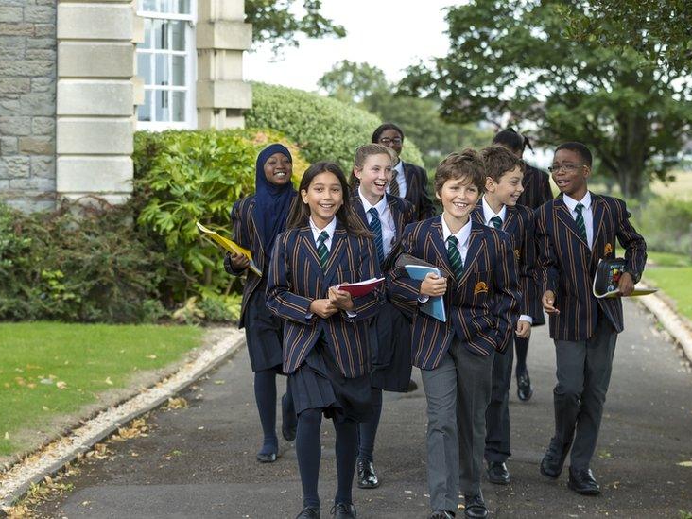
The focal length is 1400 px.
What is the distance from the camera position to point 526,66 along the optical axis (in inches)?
1341

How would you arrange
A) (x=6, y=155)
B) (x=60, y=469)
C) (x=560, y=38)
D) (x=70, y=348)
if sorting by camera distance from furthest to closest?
(x=560, y=38) > (x=6, y=155) > (x=70, y=348) > (x=60, y=469)

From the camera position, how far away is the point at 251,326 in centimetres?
872

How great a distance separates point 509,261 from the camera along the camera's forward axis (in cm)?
721

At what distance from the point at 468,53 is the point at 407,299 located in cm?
2843

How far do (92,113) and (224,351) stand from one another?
3.32m

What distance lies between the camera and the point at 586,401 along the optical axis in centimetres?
802

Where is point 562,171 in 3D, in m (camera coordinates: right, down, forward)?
(1.24, -0.50, 8.01)

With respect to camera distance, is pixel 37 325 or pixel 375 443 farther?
pixel 37 325

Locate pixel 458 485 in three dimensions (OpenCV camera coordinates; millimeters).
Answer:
(580, 1159, 7190)

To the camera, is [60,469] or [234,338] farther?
[234,338]

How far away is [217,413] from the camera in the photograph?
10.5 m

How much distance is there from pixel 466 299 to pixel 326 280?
0.75 m

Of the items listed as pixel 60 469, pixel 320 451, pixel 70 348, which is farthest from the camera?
pixel 70 348

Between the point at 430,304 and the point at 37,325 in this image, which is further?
the point at 37,325

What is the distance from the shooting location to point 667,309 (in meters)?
19.1

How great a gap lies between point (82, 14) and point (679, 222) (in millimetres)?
25133

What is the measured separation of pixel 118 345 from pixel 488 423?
592cm

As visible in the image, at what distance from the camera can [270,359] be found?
870cm

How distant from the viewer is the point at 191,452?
905 cm

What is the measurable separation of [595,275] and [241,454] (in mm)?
2581

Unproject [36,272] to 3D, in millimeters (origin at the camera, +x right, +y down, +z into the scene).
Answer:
(-3301, 141, 15021)

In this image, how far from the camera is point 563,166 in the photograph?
801cm
